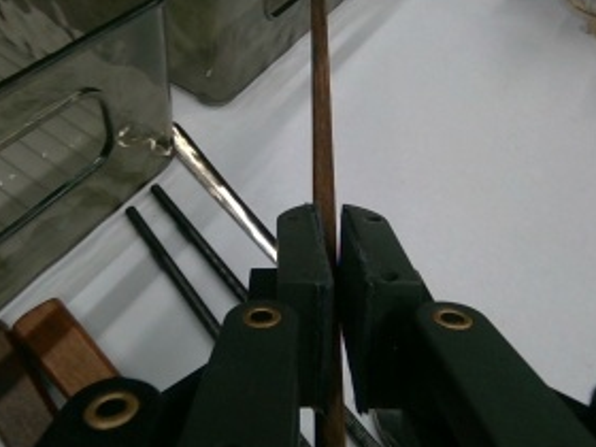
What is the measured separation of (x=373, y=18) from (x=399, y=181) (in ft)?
0.431

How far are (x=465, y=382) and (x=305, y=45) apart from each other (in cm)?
23.7

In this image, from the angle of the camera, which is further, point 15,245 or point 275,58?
point 275,58

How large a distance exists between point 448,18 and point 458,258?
0.184 meters

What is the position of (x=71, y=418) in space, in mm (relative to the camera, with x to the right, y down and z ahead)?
(-27, 23, 55)

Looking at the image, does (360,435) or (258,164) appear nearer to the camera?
(360,435)

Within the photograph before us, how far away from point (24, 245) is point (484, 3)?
1.048ft

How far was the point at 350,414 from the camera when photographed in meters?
0.149

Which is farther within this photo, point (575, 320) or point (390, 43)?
point (390, 43)

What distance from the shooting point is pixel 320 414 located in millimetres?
84

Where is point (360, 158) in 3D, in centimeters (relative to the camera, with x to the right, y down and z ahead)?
(3.0, -3.1, 22.0)

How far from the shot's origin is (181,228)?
7.20 inches

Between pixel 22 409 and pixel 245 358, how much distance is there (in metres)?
0.106

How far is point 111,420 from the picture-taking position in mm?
55

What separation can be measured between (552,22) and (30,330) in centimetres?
35.7

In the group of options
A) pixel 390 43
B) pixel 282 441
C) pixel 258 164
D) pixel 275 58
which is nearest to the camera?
pixel 282 441

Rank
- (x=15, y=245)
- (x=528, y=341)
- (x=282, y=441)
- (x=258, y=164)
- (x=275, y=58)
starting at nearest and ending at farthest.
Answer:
1. (x=282, y=441)
2. (x=15, y=245)
3. (x=528, y=341)
4. (x=258, y=164)
5. (x=275, y=58)

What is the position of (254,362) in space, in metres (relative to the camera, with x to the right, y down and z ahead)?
(-0.006, 0.019, 0.062)

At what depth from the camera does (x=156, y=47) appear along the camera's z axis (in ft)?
0.482

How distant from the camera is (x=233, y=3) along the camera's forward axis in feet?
0.594

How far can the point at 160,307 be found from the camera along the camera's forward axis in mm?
165

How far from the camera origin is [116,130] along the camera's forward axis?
0.151 m

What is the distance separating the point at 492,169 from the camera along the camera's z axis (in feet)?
0.755
